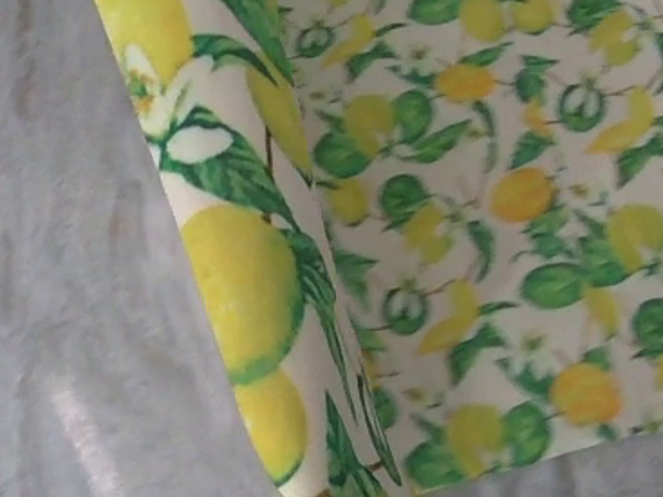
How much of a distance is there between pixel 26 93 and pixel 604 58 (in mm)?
270

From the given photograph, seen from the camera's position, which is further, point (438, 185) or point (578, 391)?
point (438, 185)

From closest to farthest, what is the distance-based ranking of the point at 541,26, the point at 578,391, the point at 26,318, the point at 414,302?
the point at 578,391 → the point at 414,302 → the point at 541,26 → the point at 26,318

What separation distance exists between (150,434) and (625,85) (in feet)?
0.749

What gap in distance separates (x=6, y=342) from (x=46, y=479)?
0.217 feet

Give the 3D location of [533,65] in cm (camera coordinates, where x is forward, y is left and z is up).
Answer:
(27.8, -7.8, 7.0)

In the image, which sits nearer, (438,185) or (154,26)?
(154,26)

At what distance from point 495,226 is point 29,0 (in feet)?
0.908

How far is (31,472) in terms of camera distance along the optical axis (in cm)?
28.7

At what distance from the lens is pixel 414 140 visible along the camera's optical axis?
0.278 m

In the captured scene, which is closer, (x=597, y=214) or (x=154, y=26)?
(x=154, y=26)

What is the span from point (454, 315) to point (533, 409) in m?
0.042

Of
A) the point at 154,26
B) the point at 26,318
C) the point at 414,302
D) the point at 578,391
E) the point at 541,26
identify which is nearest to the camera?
the point at 154,26

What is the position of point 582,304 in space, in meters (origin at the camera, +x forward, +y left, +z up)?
(0.246, -0.087, -0.020)

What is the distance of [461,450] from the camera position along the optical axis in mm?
239

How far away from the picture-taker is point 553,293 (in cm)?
24.9

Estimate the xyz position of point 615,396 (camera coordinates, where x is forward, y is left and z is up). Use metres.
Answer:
(0.235, -0.095, -0.050)

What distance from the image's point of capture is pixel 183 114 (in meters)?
0.104

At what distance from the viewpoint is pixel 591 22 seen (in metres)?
0.279

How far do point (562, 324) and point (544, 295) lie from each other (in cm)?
1.2

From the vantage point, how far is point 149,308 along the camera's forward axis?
0.300m

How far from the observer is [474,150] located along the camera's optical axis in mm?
272

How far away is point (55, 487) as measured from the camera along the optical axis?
28.2 centimetres
